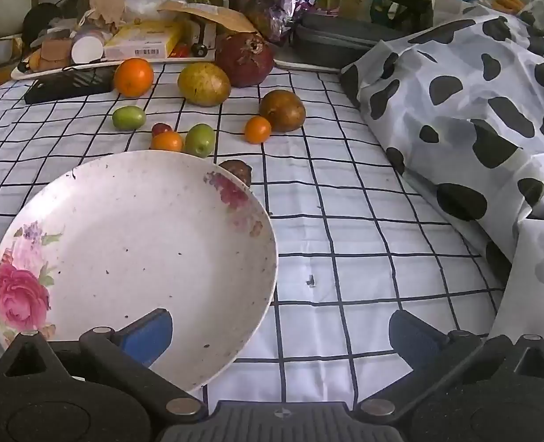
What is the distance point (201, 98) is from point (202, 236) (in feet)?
0.618

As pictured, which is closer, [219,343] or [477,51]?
[219,343]

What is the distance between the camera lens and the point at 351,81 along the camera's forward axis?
42.2 centimetres

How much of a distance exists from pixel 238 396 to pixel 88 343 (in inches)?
4.83

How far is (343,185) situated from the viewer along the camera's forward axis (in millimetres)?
304

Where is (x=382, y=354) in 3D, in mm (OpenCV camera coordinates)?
(73, 88, 198)

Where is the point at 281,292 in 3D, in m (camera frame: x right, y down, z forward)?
(0.006, 0.048, 0.221)

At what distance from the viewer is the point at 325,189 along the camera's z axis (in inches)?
11.61

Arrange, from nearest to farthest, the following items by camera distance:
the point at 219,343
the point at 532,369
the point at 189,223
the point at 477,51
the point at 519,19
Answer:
the point at 532,369, the point at 219,343, the point at 189,223, the point at 477,51, the point at 519,19

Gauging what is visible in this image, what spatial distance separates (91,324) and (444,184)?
316mm

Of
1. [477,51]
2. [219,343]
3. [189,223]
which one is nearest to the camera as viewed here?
[219,343]

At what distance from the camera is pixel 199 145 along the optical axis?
0.293m

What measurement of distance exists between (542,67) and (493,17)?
0.335ft

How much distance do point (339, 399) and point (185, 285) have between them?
123 millimetres

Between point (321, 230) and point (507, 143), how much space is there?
0.653 ft

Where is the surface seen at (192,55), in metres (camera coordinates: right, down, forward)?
(-0.127, -0.265, 0.471)

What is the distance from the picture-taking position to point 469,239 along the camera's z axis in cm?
27.0

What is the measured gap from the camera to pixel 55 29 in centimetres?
50.0

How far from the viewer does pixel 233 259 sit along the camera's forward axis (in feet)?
0.737

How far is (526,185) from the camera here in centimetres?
21.6

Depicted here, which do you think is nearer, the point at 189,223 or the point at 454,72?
the point at 189,223

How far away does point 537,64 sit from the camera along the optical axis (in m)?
0.319

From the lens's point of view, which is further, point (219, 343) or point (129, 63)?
point (129, 63)
